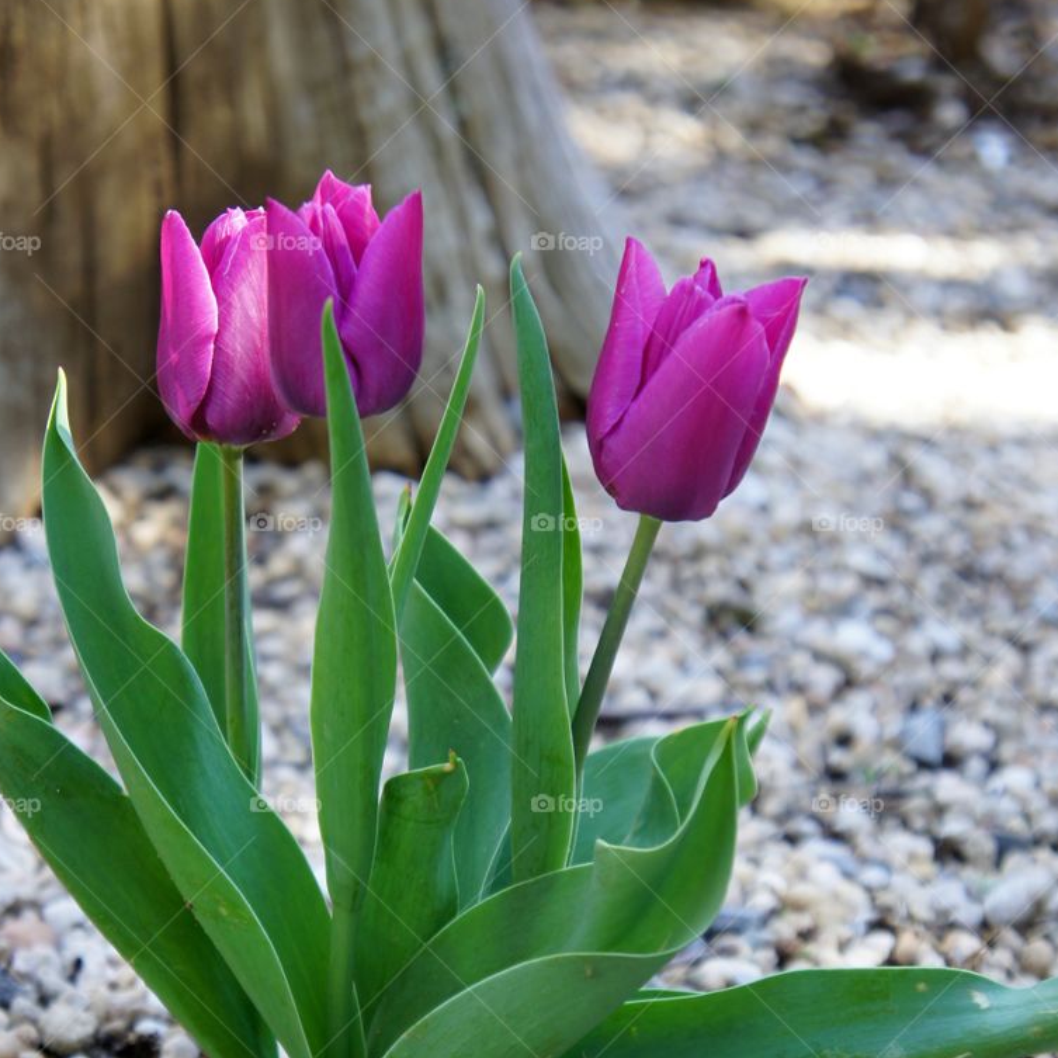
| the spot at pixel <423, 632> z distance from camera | 26.5 inches |
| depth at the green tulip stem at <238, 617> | 25.1 inches |
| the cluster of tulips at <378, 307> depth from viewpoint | 22.5 inches |
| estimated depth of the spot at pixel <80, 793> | 25.1 inches |
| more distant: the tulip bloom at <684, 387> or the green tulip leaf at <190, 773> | the green tulip leaf |
